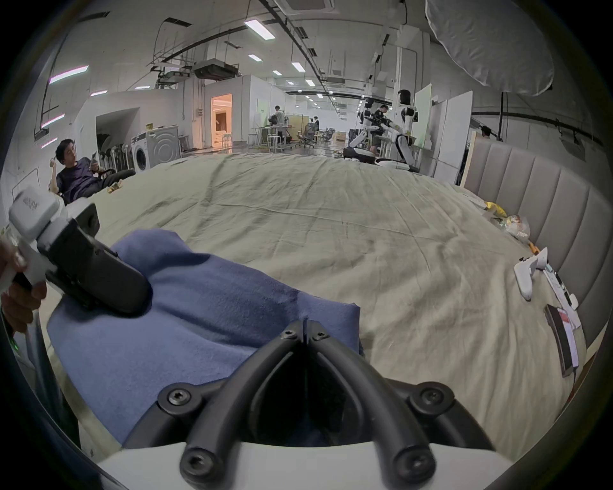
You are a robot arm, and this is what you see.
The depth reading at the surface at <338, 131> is 556.9 cm.
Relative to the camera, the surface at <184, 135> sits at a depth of 509.8 cm.
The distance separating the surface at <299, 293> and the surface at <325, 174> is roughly 48.0 cm.
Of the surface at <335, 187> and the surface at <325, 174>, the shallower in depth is the surface at <335, 187>.
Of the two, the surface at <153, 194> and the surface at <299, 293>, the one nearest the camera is the surface at <299, 293>.
